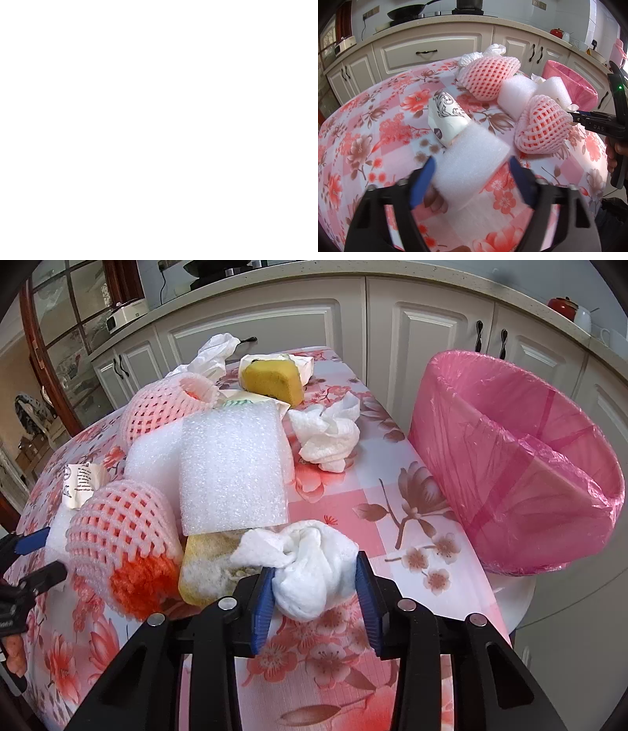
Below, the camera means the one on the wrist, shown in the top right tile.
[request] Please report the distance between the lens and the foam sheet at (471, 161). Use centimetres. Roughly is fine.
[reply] 11cm
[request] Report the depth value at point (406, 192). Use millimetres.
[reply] 62mm
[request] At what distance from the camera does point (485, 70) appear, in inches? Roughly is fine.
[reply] 7in
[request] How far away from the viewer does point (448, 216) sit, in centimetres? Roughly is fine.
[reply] 11cm
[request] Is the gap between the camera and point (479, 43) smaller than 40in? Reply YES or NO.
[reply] YES
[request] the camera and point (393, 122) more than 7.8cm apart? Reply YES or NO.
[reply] YES
